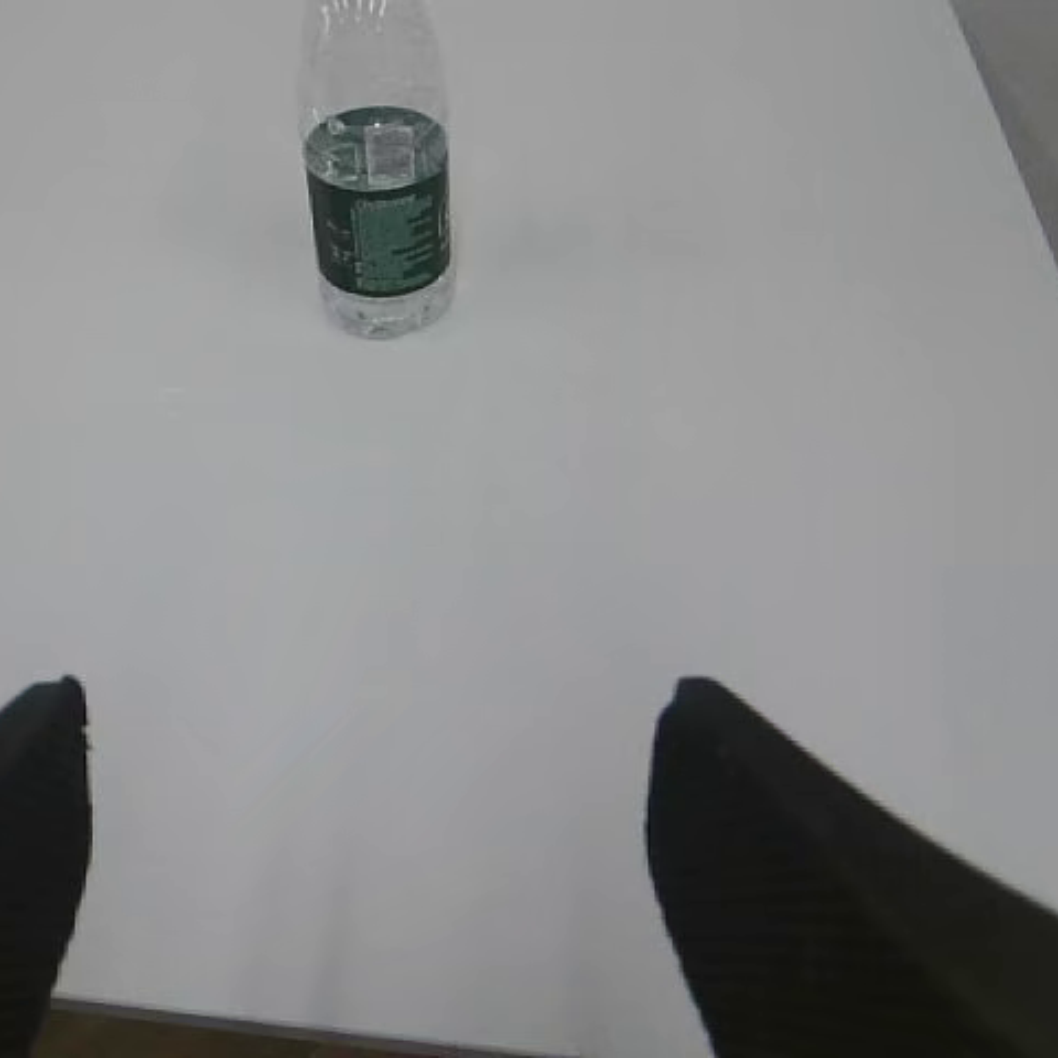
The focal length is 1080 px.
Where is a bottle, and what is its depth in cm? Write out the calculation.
Pixel: (371, 78)
Endpoints: (309, 171), (445, 165)
Size in the image = √((445 - 309)² + (171 - 165)²) = 136 px
Actual size ≈ 5.4 cm
Distance from the camera = focal length × actual size / size in the image = 1080 × 5.4 / 136 = 42.9 cm
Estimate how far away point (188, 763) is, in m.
0.36
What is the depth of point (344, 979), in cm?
31.4
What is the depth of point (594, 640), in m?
0.38
